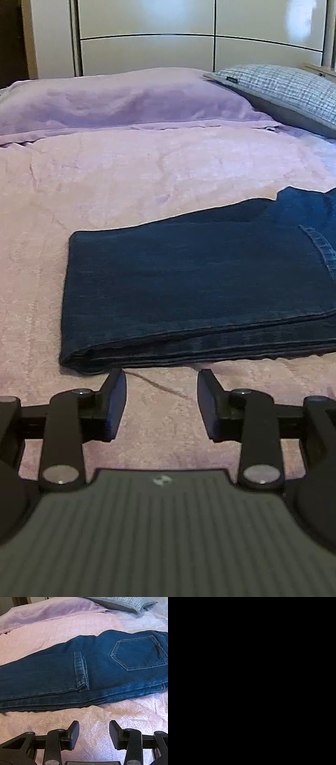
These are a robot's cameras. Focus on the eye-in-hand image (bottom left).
Operator: For this photo, is the checked pillow at [117, 598] or the pink bedspread at [148, 716] closer to the camera?
Robot: The pink bedspread.
Operator: Is the distance from the camera to point [54, 625] smaller than the distance from the camera to point [134, 684]?
Robot: No.
Operator: How far into the scene is point [28, 638], counting from the camera? Roughly is fine. Write numbers in words.
Robot: Fifty-seven centimetres.
Operator: Guess how far point [55, 722] is from the lens. Roughly is fine. Write numbers in words.
Robot: Twenty-two centimetres.
Operator: is point [162, 714] nearer to camera compared to point [92, 650]
Robot: Yes.
Operator: Measure the checked pillow at [117, 598] to the pink bedspread at [148, 716], straight line. Roughly is fine. Write numbers in words.
Robot: Sixty-three centimetres.
